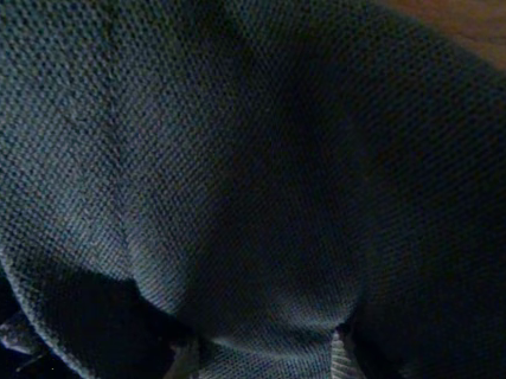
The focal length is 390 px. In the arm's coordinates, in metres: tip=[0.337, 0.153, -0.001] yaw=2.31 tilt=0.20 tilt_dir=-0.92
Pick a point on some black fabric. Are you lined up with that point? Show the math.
Black fabric: pixel (228, 171)
Spot straight below the gripper: (267, 352)
Gap right in the picture ≈ -0.006 m
Gap up in the picture ≈ 0.049 m
Picture right, in the arm's axes = (cos(yaw), sin(yaw)) = (cos(2.31), sin(2.31)) = (-0.674, 0.739)
Picture up, in the arm's axes = (-sin(yaw), cos(yaw)) = (-0.739, -0.674)
Move = gap right * picture right + gap up * picture up = -0.006 * (-0.674, 0.739) + 0.049 * (-0.739, -0.674) = (-0.032, -0.037) m
New position = tip + move = (0.337, 0.153) + (-0.032, -0.037) = (0.305, 0.116) m
Length of the move = sqrt((-0.032)^2 + (-0.037)^2) = 0.049 m
Lined up (within 0.02 m)? 0.049 >= 0.02, so no
